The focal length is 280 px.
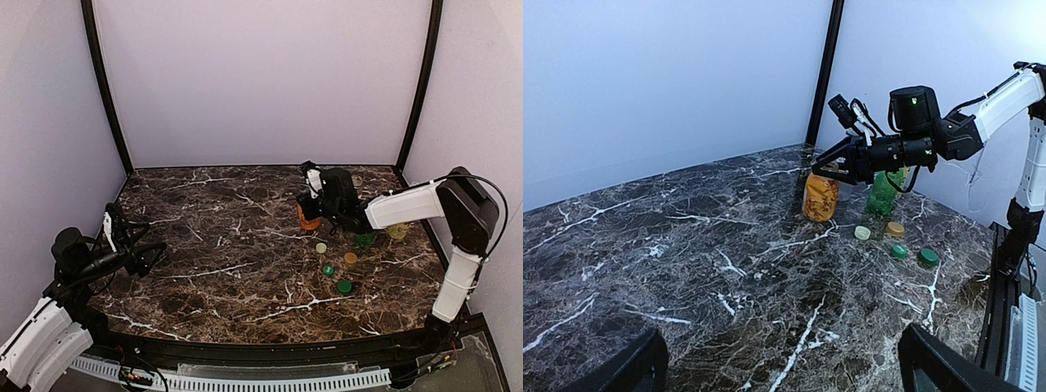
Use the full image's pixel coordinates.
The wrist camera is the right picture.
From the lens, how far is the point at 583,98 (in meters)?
0.43

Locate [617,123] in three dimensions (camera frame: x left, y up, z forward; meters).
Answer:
(0.339, 0.157, 0.513)

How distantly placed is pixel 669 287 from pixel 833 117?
2.828ft

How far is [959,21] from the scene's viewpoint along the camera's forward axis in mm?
602

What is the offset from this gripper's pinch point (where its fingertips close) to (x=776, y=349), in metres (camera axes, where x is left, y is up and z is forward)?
(0.005, -0.119, 0.193)

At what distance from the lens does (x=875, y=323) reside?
0.34 meters

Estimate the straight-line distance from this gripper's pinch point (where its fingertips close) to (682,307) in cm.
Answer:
26.6

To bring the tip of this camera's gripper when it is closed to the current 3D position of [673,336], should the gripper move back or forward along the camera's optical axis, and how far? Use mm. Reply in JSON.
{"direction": "forward", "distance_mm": 183}

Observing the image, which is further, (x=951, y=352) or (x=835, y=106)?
(x=835, y=106)

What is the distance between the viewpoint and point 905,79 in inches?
30.97

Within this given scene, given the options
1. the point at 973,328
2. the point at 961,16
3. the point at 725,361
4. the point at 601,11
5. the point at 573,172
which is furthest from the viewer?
the point at 961,16

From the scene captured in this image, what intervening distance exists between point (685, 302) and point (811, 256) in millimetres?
215

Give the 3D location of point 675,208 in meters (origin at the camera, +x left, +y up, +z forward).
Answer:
(0.191, -0.021, 0.502)

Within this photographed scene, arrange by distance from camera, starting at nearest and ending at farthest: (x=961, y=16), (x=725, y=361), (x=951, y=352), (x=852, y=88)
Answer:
1. (x=951, y=352)
2. (x=725, y=361)
3. (x=961, y=16)
4. (x=852, y=88)

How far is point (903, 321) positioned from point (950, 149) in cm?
26.6

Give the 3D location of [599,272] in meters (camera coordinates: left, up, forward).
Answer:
(0.249, -0.105, 0.328)

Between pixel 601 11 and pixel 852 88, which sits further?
pixel 852 88

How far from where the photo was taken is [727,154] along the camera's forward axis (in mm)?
804

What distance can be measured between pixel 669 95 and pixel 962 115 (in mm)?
597

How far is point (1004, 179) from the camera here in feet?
2.12

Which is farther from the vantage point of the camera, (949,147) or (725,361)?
(949,147)

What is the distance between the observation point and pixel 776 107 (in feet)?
2.86

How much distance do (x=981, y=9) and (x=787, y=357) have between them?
974mm

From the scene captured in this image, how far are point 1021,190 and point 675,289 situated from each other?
685 mm

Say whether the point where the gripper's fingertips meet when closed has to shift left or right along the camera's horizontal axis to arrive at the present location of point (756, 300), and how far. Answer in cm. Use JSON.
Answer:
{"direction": "left", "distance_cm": 3.0}

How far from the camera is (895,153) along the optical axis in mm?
408

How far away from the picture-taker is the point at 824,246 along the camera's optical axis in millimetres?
475
